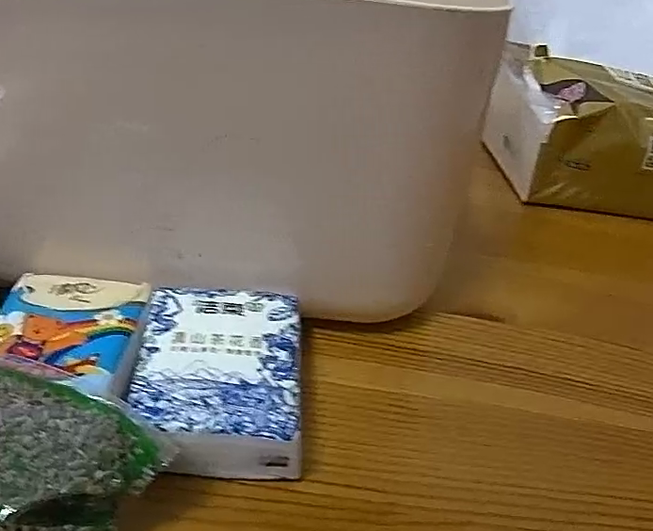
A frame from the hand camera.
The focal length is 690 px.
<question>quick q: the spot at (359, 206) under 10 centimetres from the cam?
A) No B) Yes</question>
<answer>A) No</answer>
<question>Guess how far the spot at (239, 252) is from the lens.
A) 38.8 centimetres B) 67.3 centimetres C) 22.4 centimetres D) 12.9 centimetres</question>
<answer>C) 22.4 centimetres</answer>
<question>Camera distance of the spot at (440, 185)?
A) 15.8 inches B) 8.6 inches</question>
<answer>B) 8.6 inches</answer>
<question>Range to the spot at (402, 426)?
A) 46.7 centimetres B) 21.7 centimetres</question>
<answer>B) 21.7 centimetres</answer>
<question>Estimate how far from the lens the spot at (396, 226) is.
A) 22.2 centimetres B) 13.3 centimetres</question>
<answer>A) 22.2 centimetres</answer>
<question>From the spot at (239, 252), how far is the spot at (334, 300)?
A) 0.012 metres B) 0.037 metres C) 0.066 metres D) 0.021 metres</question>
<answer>B) 0.037 metres</answer>
